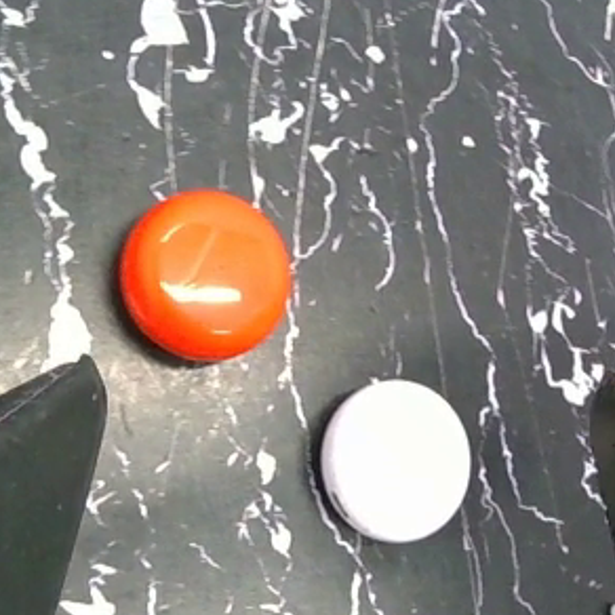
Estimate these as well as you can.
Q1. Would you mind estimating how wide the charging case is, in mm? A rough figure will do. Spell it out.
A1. Forty-nine millimetres.

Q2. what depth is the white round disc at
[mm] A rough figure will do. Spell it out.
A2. Two hundred fifty-four millimetres.

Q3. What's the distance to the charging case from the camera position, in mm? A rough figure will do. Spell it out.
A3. Two hundred twenty-eight millimetres.

